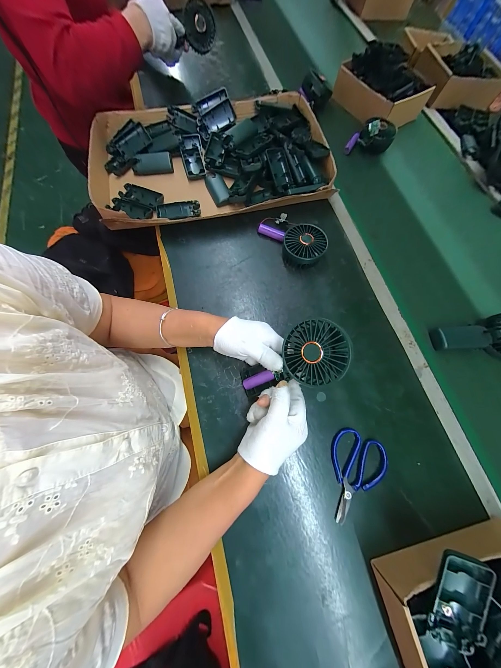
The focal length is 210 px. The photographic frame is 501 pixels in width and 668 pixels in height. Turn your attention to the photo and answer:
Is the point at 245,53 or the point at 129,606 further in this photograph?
the point at 245,53

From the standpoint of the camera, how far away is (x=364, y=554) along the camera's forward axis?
0.977ft

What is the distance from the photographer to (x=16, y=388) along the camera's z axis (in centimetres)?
17.0

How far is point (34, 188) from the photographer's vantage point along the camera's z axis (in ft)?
4.341

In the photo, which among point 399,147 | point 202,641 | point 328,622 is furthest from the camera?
point 399,147

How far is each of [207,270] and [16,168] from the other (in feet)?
6.519

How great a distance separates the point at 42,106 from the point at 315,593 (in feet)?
3.909

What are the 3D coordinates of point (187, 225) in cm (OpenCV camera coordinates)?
(-14.2, -24.4, 47.5)

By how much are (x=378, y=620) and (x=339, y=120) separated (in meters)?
1.035

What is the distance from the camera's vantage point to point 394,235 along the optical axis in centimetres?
53.9

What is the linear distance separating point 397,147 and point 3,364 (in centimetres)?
94.1

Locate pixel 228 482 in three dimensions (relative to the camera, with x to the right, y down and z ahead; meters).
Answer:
(-0.028, 0.195, 0.277)

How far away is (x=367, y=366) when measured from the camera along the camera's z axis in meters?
0.380

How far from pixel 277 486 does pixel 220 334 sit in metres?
0.248

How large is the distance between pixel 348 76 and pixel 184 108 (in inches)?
18.07

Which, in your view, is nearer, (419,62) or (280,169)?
(280,169)

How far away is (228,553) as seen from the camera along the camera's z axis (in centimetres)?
29.8

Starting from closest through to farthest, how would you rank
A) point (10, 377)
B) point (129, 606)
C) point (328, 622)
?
point (10, 377) < point (129, 606) < point (328, 622)

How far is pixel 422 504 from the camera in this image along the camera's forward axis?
12.49 inches

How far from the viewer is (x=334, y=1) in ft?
2.748

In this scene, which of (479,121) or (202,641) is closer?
(202,641)

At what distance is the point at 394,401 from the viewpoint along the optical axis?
1.191 feet

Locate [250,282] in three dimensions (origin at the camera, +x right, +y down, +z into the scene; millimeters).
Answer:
(-1, -107, 434)
